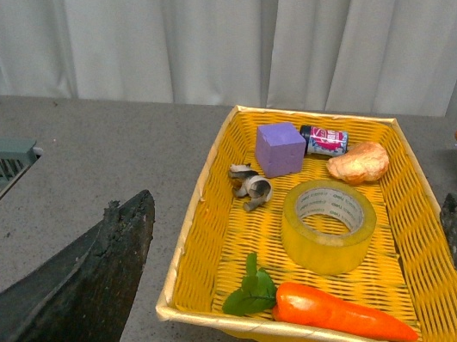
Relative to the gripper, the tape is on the right.
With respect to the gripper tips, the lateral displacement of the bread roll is 14cm right.
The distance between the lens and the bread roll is 50cm.
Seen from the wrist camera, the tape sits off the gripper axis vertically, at 22cm down.
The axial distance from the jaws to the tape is 18cm.
